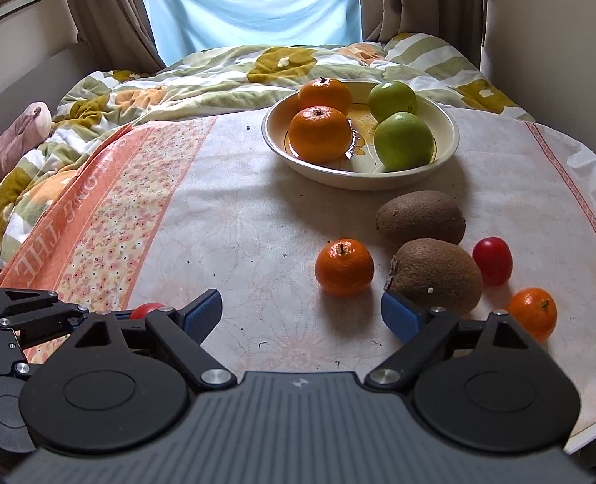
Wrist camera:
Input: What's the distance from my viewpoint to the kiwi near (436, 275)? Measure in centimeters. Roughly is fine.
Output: 14
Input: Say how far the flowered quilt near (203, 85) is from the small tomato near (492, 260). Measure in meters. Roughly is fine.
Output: 1.04
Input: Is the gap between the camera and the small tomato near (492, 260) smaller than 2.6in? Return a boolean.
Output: False
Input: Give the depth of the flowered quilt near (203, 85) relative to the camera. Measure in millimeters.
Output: 884
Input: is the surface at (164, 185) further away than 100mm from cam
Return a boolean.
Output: True
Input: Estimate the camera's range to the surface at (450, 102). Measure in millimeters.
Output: 641
